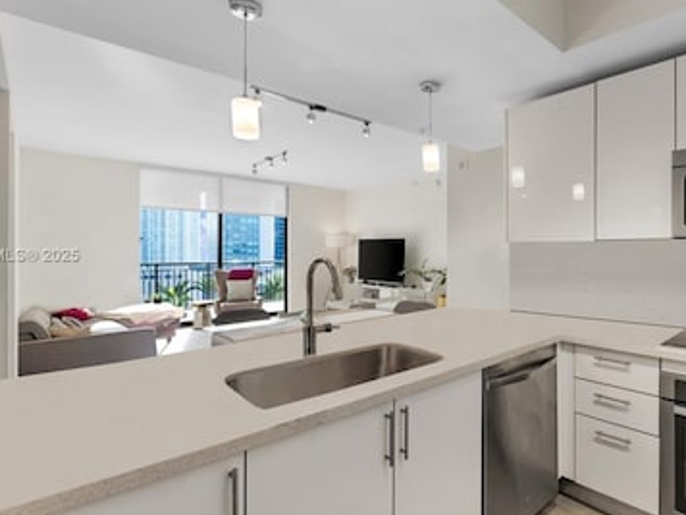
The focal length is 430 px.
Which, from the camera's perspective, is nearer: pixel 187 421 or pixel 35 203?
pixel 187 421

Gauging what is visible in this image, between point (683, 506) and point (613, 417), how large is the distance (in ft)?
1.35

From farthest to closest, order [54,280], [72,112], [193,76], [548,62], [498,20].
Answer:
[54,280], [72,112], [193,76], [548,62], [498,20]

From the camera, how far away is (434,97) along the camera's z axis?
8.62 ft

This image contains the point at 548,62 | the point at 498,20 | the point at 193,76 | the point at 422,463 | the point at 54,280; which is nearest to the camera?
the point at 422,463

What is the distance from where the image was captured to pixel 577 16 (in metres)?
1.81

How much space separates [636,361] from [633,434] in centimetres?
33

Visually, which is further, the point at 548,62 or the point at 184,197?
the point at 184,197

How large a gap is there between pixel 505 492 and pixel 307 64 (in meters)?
2.26

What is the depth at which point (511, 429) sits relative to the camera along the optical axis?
1.69m

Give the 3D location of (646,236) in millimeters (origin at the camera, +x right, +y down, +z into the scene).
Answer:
(1494, -104, 1780)

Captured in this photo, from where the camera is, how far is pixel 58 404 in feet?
4.57

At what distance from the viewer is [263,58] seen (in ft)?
7.61

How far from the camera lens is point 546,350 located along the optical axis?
1.88 metres

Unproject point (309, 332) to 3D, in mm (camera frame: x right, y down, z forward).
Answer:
(-93, 306, 1823)

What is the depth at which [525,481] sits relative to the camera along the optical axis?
5.72 ft

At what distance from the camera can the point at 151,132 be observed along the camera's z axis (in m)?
5.55

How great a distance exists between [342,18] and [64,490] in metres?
1.75

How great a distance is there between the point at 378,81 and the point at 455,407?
6.05 feet

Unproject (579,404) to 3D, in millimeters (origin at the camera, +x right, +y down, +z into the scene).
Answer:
(1175, 725, 1872)

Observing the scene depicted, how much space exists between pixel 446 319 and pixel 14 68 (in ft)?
11.9

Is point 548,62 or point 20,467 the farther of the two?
point 548,62

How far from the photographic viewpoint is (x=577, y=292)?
2407 mm
